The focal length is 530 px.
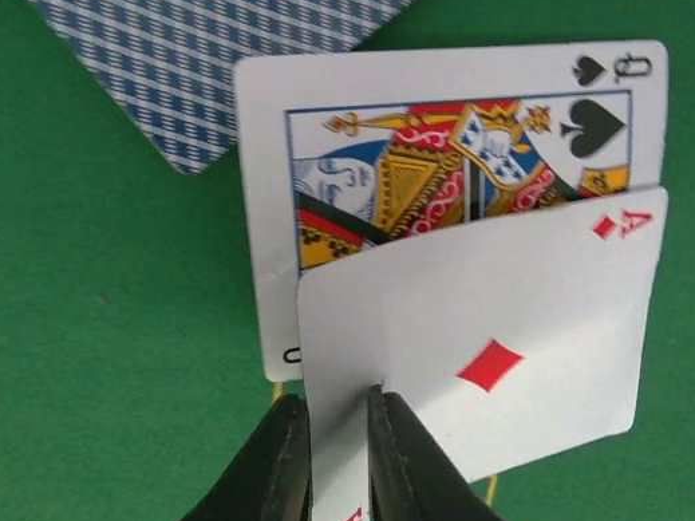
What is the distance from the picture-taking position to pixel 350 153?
0.10 m

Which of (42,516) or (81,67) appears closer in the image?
(81,67)

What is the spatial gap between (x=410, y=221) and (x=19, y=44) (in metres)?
0.07

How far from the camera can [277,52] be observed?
0.292 ft

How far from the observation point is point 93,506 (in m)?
0.12

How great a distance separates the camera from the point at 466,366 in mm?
104

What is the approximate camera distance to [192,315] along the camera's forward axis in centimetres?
10.5

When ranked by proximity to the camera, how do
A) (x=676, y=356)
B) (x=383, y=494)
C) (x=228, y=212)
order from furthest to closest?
(x=676, y=356), (x=228, y=212), (x=383, y=494)

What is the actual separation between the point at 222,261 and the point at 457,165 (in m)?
0.05

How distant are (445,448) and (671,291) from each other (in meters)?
0.06

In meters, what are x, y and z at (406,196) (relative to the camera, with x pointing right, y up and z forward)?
(0.011, 0.012, 0.100)

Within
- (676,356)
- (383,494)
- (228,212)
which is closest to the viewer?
(383,494)

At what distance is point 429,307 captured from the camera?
9.9cm

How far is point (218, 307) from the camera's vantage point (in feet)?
0.34

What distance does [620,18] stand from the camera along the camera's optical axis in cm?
10.0

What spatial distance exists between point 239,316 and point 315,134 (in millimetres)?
40

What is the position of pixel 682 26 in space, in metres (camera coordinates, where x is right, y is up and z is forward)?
(0.066, 0.046, 0.102)

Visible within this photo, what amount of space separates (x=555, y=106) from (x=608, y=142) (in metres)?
0.01

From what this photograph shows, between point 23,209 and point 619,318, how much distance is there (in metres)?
0.12

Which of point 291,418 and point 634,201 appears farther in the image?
point 634,201

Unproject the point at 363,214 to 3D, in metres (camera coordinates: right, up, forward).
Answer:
(0.003, 0.009, 0.099)

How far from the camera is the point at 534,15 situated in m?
0.10

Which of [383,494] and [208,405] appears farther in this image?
[208,405]
